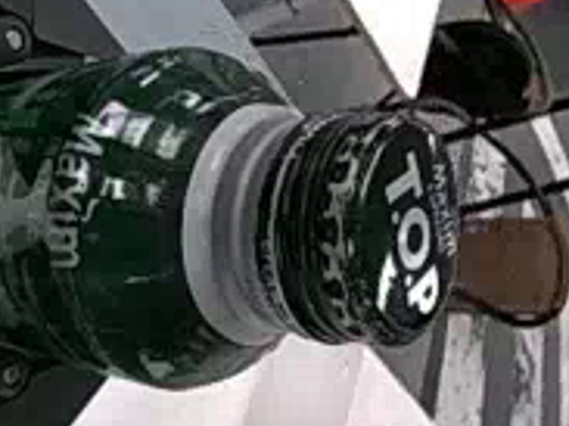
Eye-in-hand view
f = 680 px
Give a pixel on a dark bottle, and its distance along the optical axis in millimetres. It may not be in the frame, in which case answer 'not visible'. (141, 225), 104 millimeters
Between the surface at (122, 390) and the surface at (212, 393), how far is it? Tell me briefly. I get 71 millimeters.
Between the surface at (520, 359) and the surface at (306, 244), what's closest to the camera? Tell me briefly. It looks like the surface at (306, 244) is nearer.
